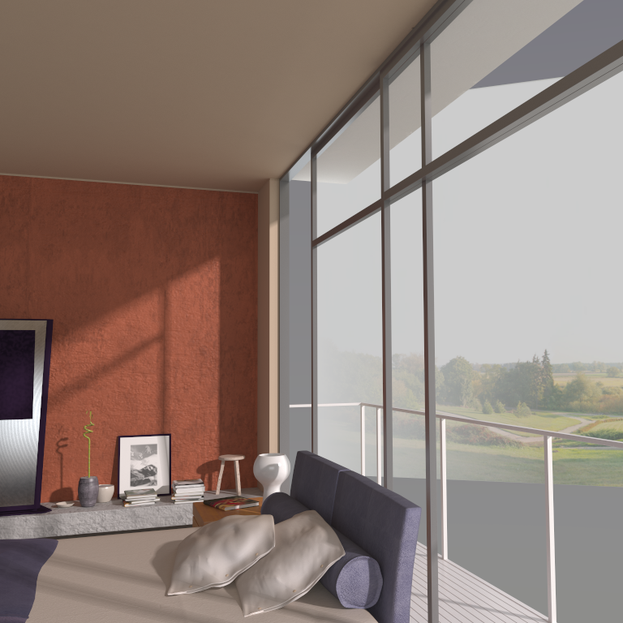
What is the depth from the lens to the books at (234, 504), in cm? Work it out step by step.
Opposite edges: (206, 505), (253, 499)
Real size across the view: about 30.1 cm
Size in the image = sqrt((253 - 206)^2 + (505 - 499)^2) = 47 px
Focal length: about 720 px
Distance from the camera = focal length * real size / size in the image = 720 * 30.1 / 47 = 461.1 cm
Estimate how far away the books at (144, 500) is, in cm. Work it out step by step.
Opposite edges: (124, 501), (160, 499)
Real size across the view: about 31.0 cm
Size in the image = sqrt((160 - 124)^2 + (501 - 499)^2) = 36 px
Distance from the camera = focal length * real size / size in the image = 720 * 31.0 / 36 = 620.0 cm
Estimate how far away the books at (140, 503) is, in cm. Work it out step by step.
Opposite edges: (123, 502), (158, 500)
Real size across the view: about 30.2 cm
Size in the image = sqrt((158 - 123)^2 + (502 - 500)^2) = 35 px
Distance from the camera = focal length * real size / size in the image = 720 * 30.2 / 35 = 621.3 cm
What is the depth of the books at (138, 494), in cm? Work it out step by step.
Opposite edges: (124, 495), (156, 492)
Real size across the view: about 27.6 cm
Size in the image = sqrt((156 - 124)^2 + (495 - 492)^2) = 32 px
Distance from the camera = focal length * real size / size in the image = 720 * 27.6 / 32 = 621.0 cm
